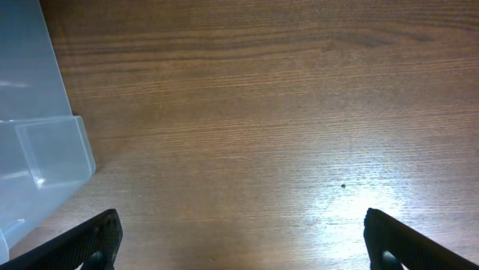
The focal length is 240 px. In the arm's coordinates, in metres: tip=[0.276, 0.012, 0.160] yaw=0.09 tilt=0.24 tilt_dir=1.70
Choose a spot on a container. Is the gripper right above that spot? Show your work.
Container: pixel (47, 162)
Going straight down, the gripper lands at: (239, 136)
Gap right in the image ≈ -0.218 m
Gap up in the image ≈ -0.033 m
Image right, in the arm's axes = (cos(yaw), sin(yaw)) = (cos(0.09), sin(0.09)) = (0.996, 0.090)
Image up, in the arm's axes = (-sin(yaw), cos(yaw)) = (-0.090, 0.996)
Move = gap right × image right + gap up × image up = -0.218 × (0.996, 0.090) + (-0.033) × (-0.090, 0.996) = (-0.214, -0.052) m
New position = tip + move = (0.276, 0.012) + (-0.214, -0.052) = (0.062, -0.040) m
Distance to move = √((-0.214)² + (-0.052)²) = 0.220 m
Lined up (within 0.02 m)? 0.220 ≥ 0.02, so no
